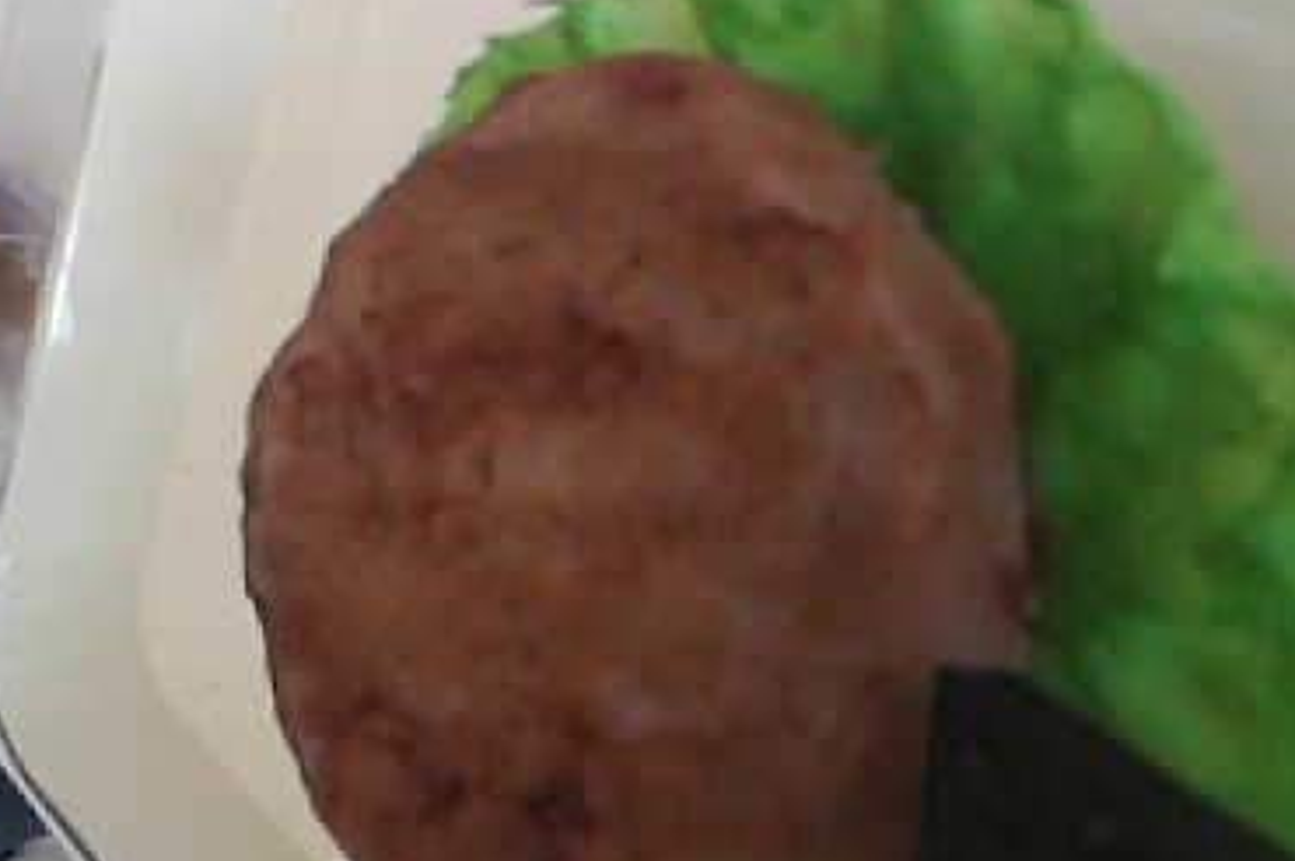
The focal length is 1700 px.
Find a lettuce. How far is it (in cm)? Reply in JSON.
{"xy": [1181, 365], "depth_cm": 13.7}
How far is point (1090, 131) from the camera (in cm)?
14.2
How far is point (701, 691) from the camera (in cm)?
13.2
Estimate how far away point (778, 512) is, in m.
0.130
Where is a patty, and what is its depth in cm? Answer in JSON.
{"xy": [638, 477], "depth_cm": 13.4}
